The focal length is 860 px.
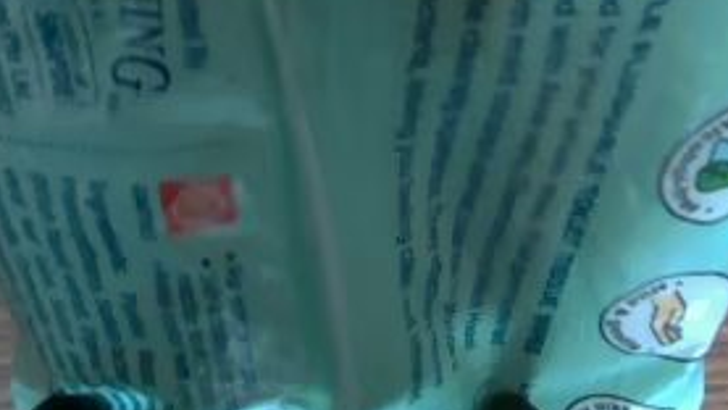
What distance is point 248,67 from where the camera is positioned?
66mm

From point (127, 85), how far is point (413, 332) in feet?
0.12

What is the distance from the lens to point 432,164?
7.2 cm

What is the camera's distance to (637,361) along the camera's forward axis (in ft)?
0.28

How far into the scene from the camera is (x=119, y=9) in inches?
2.44

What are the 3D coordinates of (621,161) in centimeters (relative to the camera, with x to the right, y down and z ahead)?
(2.1, -0.4, 7.2)

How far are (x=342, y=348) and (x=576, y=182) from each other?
0.03 metres

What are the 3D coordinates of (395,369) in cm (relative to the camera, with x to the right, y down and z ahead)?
(0.3, 1.6, 8.5)

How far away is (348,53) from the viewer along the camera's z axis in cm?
6.7

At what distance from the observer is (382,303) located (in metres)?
0.08

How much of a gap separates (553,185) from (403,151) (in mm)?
13

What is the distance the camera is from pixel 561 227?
0.08 m

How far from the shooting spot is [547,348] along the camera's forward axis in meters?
0.09

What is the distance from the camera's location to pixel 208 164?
0.229 feet

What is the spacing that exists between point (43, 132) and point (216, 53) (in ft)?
0.05

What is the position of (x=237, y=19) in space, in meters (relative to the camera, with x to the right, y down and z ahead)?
(-0.010, -0.014, 0.064)

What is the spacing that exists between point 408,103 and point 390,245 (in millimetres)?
14
